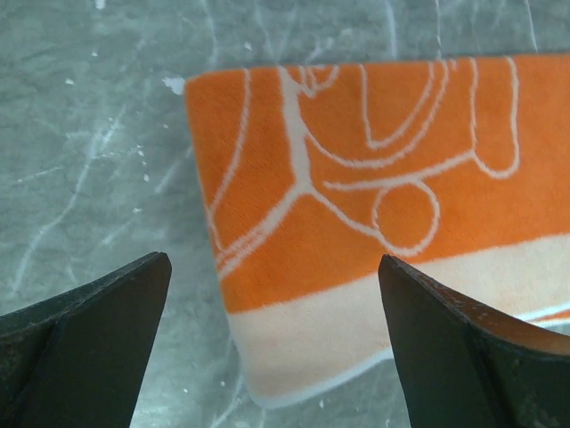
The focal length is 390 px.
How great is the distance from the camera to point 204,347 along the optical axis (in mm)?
239

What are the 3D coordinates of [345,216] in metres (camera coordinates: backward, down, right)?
(-0.222, 0.001, 0.035)

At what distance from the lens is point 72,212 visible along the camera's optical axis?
0.233 m

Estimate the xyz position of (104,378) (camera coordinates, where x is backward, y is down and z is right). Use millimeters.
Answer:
(-100, 43, -47)

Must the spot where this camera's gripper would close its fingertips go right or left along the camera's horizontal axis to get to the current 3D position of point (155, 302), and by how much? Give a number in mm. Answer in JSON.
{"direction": "left", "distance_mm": 42}

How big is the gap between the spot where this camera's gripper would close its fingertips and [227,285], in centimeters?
6.1

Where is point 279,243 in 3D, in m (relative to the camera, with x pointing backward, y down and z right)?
(-0.201, 0.016, -0.003)

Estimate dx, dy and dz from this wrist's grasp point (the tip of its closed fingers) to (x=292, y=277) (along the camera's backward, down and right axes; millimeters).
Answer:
(-49, 14, 9)

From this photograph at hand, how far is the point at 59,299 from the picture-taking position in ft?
0.320

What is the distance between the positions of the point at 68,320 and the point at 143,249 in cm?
15.8

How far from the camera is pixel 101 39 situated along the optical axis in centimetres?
23.9

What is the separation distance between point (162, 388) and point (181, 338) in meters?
0.032

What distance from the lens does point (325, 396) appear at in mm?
247

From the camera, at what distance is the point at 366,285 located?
22.2 centimetres

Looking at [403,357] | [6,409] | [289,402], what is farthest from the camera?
[289,402]

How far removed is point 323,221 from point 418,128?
0.088 metres

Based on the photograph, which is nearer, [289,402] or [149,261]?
[149,261]

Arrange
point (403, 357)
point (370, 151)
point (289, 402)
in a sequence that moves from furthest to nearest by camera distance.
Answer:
point (370, 151) → point (289, 402) → point (403, 357)

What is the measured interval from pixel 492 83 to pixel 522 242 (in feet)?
0.343

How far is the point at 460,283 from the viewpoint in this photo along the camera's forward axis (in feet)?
0.783

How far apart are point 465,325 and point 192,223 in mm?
188

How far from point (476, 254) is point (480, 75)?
0.373ft

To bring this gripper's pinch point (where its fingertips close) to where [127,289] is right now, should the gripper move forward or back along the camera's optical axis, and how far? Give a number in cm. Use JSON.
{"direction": "back", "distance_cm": 3.6}

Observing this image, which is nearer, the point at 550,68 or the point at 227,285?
the point at 227,285

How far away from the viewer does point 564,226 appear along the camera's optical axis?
0.821ft

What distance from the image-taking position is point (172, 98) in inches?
9.57

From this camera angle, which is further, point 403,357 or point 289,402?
point 289,402
